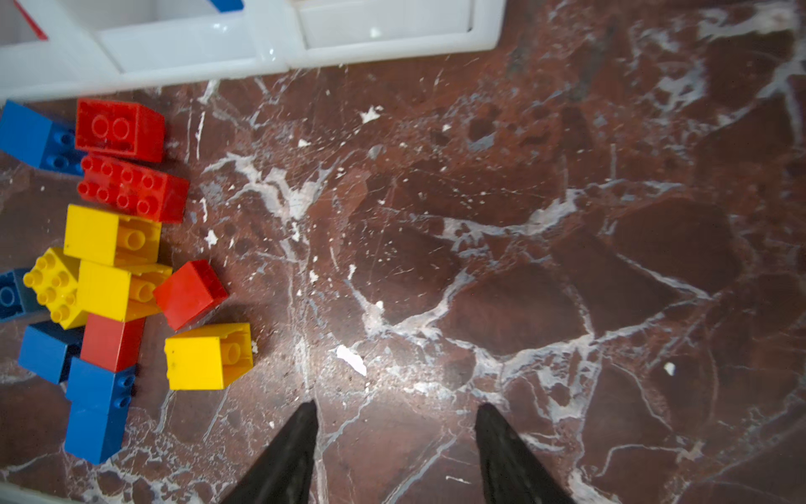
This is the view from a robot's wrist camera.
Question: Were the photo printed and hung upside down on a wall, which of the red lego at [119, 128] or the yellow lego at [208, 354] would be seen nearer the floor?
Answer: The red lego.

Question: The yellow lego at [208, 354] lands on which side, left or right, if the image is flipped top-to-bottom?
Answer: Left.

